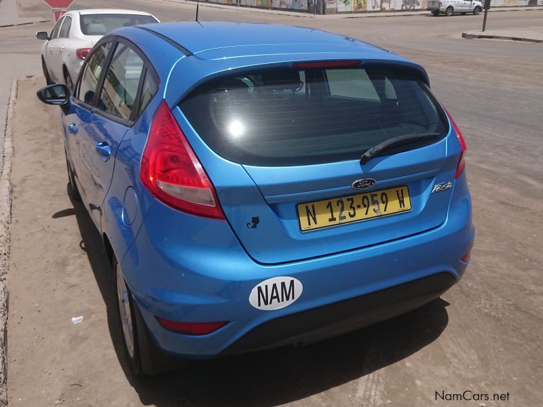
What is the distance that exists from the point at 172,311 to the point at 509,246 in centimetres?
301

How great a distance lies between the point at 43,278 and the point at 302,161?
8.28 feet

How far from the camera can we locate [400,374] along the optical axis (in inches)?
115

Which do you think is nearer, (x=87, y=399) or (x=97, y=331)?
(x=87, y=399)

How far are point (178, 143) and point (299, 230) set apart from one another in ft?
2.17

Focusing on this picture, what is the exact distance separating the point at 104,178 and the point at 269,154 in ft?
4.01

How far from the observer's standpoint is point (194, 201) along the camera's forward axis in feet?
7.69

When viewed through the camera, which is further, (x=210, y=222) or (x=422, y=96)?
(x=422, y=96)

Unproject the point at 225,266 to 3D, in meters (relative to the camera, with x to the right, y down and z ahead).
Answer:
(-0.20, 0.27, 2.34)

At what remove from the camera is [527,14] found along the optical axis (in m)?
41.7

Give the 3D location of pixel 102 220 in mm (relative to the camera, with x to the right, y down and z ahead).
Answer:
(-978, 96, 3176)

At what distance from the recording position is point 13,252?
4.49m

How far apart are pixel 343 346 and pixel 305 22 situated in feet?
117

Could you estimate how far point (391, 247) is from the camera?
8.59 ft

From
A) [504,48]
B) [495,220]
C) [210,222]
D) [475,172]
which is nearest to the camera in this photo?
[210,222]

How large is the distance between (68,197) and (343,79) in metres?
3.81

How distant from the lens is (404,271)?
2674 mm

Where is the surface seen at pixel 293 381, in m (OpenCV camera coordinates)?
(0.12, 0.93, 2.88)

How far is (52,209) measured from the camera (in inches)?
211

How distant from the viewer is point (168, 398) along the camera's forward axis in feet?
9.07

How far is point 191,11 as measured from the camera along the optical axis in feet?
146

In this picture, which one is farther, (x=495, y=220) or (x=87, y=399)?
(x=495, y=220)

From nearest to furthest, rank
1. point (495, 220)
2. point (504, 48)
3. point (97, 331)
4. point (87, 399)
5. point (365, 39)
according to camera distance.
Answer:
point (87, 399), point (97, 331), point (495, 220), point (504, 48), point (365, 39)
